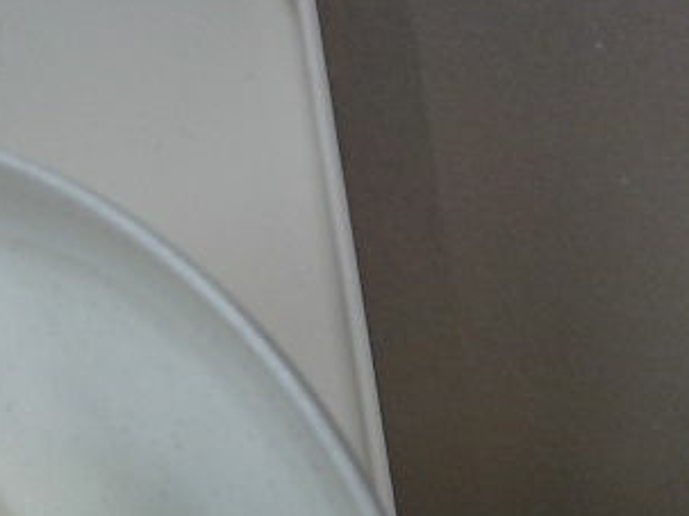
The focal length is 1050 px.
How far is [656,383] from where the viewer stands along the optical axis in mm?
209

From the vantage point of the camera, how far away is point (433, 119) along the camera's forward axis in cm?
21.3

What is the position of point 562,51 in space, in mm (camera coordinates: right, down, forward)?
(43, -41, 206)

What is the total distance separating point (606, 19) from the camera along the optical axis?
20.4 centimetres

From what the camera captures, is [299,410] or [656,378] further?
[656,378]

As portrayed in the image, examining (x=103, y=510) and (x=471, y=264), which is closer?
(x=103, y=510)

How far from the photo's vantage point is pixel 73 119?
22.6 centimetres

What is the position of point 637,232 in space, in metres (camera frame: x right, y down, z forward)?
(0.058, -0.005, 0.207)

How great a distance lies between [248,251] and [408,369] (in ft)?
0.136

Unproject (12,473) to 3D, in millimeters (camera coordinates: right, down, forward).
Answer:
(-61, 40, 195)

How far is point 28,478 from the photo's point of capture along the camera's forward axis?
194 millimetres

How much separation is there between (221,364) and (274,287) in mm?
45

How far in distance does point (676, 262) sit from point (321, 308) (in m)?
0.072

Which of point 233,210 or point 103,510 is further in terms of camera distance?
point 233,210

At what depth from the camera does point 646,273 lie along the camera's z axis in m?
0.207

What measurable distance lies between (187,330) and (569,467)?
86 mm

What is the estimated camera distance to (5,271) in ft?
0.612

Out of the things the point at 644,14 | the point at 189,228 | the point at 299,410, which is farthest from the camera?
the point at 189,228

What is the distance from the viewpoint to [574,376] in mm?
213

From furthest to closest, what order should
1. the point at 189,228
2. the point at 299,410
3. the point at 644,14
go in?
the point at 189,228
the point at 644,14
the point at 299,410

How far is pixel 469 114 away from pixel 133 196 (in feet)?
0.241

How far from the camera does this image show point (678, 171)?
0.204 meters
